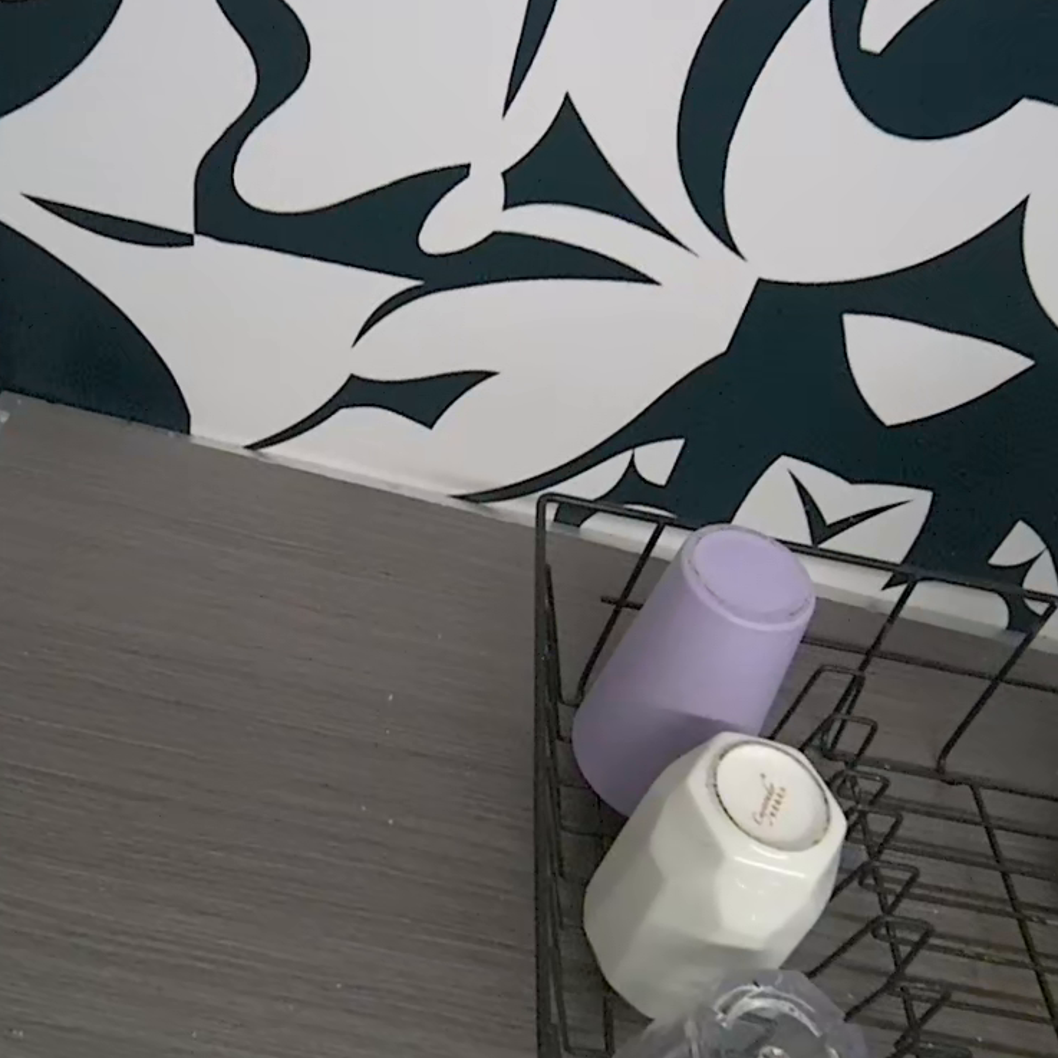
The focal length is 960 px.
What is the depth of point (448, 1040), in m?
0.42
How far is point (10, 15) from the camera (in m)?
0.50
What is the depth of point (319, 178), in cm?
53.7
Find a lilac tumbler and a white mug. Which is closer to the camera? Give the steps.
Lilac tumbler: at (692, 676), depth ≈ 41.8 cm
White mug: at (711, 886), depth ≈ 35.1 cm
Depths: 35.1 < 41.8
Closer to the camera: white mug
